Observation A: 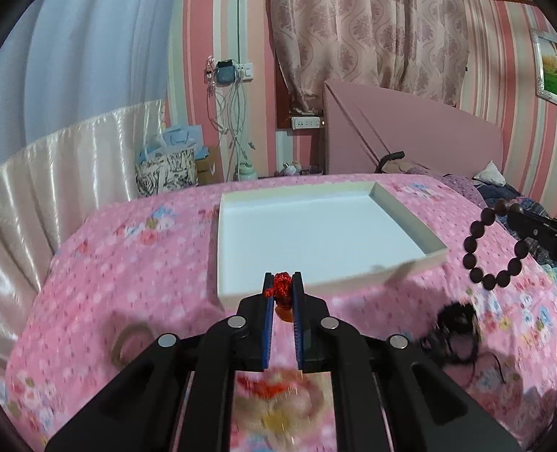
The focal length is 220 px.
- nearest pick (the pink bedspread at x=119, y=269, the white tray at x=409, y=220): the pink bedspread
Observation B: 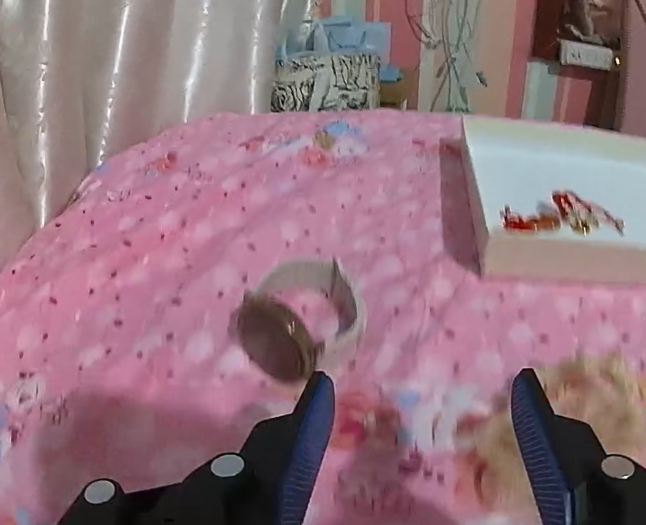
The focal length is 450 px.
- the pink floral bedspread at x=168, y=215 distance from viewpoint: 31.0 centimetres
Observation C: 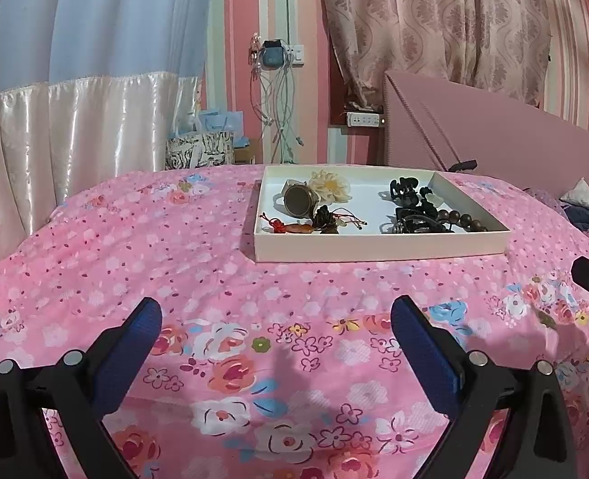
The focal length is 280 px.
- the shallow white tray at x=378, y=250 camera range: 28.6 centimetres
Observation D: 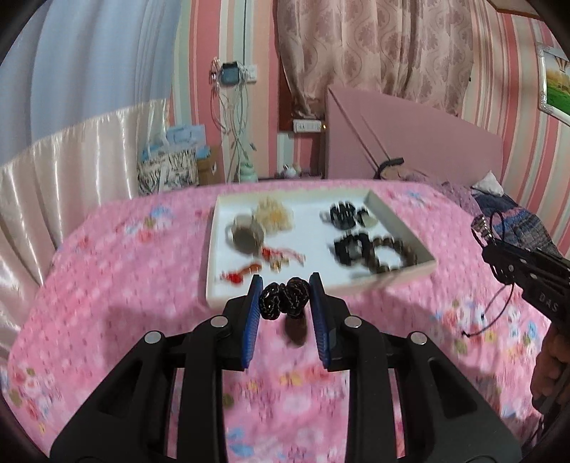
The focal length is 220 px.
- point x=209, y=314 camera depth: 23.9 centimetres
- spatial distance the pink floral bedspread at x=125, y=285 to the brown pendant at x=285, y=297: 27.4 centimetres
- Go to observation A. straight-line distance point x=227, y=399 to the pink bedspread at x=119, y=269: 32.8 centimetres
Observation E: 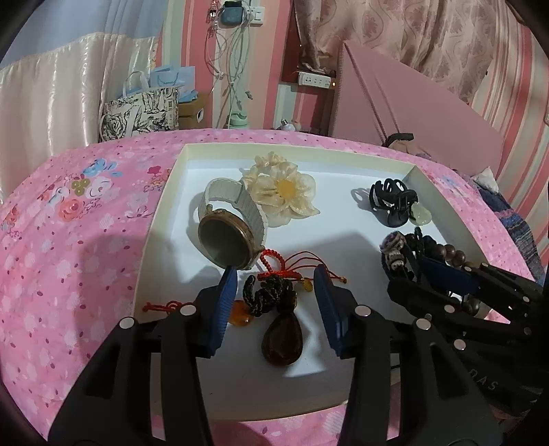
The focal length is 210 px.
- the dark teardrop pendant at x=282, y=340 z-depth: 11.0 centimetres
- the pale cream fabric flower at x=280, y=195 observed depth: 18.4 centimetres
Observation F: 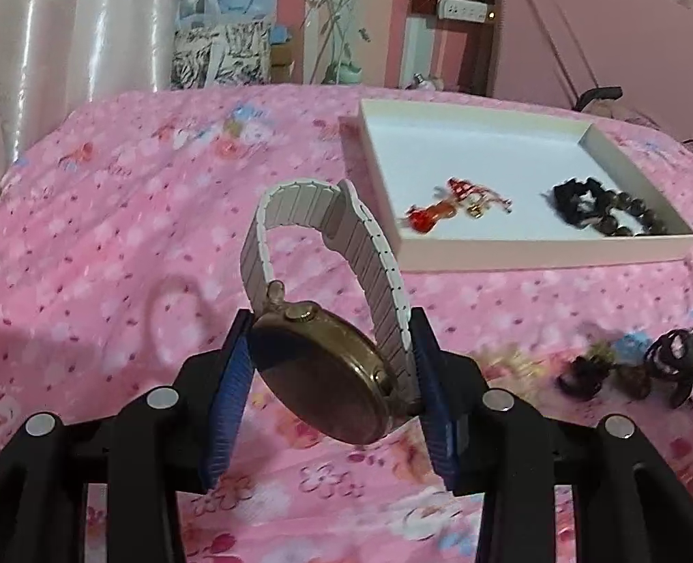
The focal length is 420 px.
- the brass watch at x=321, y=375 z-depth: 10.0 centimetres
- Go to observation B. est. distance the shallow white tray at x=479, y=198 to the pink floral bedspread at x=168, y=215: 21.7 centimetres
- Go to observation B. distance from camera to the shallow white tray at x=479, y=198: 28.1 centimetres
